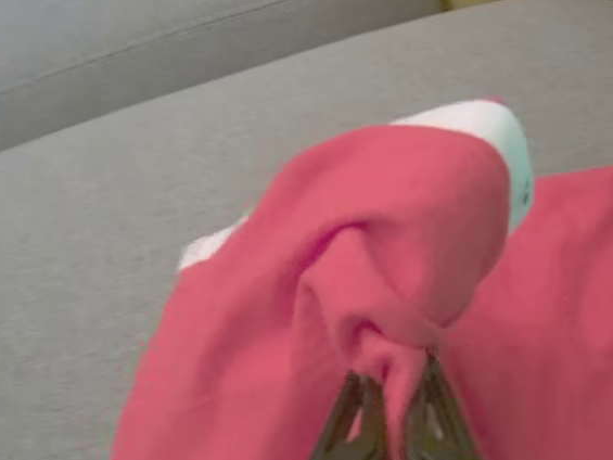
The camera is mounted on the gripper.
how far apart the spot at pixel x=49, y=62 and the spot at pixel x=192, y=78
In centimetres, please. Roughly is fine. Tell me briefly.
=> About 11 cm apart.
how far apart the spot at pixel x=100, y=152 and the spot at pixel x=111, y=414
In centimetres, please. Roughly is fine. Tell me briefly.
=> About 17 cm apart.
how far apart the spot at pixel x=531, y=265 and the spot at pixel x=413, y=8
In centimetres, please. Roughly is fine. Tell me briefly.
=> About 33 cm apart.
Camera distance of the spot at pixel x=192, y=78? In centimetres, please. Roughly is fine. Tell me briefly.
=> 48 cm or so.
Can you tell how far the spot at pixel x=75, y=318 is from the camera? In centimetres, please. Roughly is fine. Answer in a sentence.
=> It's about 27 cm away.
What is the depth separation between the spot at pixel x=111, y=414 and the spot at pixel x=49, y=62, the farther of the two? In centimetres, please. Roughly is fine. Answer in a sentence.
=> The spot at pixel x=49, y=62 is farther by 25 cm.
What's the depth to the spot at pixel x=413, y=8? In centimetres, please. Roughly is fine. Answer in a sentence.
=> I'd estimate 48 cm.
